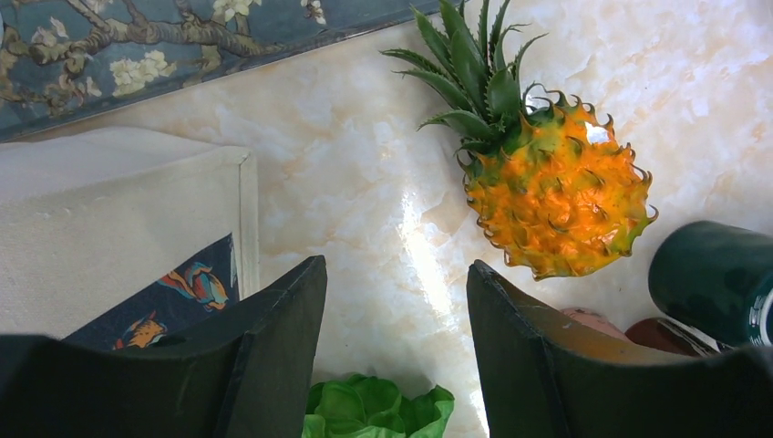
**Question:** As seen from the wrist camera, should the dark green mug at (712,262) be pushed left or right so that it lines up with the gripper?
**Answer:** left

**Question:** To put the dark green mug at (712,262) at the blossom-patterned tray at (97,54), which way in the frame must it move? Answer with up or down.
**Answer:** up

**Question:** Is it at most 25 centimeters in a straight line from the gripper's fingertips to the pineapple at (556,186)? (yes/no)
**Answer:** Yes

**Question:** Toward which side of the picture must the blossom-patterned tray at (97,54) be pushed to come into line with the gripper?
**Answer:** right

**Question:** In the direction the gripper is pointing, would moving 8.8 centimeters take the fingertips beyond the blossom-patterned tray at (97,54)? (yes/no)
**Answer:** No

